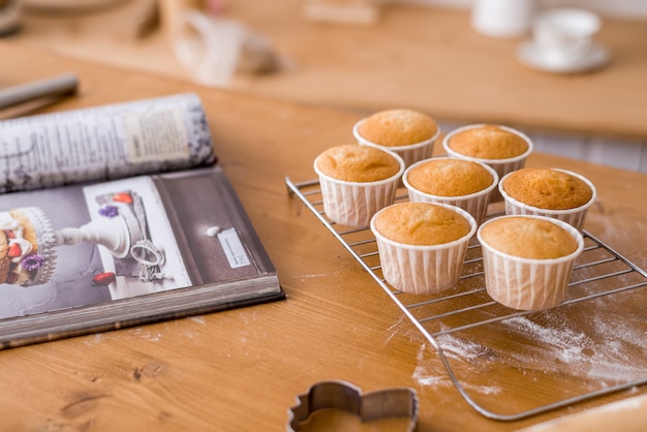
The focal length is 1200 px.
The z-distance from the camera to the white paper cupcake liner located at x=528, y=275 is 859 mm.
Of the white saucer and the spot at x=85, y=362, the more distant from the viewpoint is the white saucer.
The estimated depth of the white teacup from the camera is 1602 mm.
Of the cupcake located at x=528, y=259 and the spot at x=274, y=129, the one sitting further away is the spot at x=274, y=129.
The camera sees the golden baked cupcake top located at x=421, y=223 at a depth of 896 mm.
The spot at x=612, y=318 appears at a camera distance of 910 mm.
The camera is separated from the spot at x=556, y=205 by 927 mm.
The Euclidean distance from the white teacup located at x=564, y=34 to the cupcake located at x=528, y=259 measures 816 mm.
